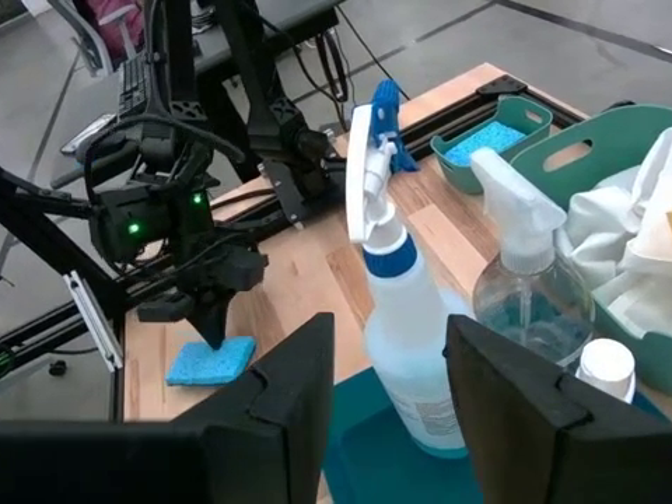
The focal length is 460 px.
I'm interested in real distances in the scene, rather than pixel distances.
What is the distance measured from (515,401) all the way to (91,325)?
27.07 inches

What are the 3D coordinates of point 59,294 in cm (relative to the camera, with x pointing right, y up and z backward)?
(-143.8, -22.3, -239.0)

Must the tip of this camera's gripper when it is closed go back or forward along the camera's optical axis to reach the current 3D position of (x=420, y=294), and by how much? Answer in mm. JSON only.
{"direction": "forward", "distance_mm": 182}

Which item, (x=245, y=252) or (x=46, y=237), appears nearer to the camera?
(x=245, y=252)

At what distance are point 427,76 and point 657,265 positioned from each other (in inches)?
98.03

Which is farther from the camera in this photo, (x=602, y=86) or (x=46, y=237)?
(x=602, y=86)

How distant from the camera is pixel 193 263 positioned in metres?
0.538

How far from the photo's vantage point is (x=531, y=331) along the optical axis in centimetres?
31.1

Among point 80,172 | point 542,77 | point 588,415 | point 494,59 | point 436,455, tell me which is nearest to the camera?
point 588,415

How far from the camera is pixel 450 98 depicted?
81.9 centimetres

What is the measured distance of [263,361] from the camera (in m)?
0.078

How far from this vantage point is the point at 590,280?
438mm

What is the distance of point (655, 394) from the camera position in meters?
0.390

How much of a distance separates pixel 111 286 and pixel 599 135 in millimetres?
690

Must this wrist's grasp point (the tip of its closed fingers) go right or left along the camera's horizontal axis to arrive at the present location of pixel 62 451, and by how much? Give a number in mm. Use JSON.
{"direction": "left", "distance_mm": 35}

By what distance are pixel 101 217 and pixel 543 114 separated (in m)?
0.577

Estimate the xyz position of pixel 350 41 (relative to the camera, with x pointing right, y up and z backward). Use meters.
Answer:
(0.110, 1.554, -3.347)

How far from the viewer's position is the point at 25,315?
2364 millimetres

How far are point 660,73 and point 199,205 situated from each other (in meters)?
2.287

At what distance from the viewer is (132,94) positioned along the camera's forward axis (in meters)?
1.124

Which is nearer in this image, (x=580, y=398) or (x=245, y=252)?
(x=580, y=398)

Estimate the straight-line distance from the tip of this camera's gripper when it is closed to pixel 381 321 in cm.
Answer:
21.2

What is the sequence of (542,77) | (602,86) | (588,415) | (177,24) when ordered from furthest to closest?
1. (542,77)
2. (602,86)
3. (177,24)
4. (588,415)

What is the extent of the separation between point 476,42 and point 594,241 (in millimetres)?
2668

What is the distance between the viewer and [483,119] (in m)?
0.727

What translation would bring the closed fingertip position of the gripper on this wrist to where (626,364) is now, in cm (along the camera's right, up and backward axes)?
(14.8, -4.4, -13.7)

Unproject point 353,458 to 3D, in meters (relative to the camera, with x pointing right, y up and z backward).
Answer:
(0.017, -0.203, -0.444)
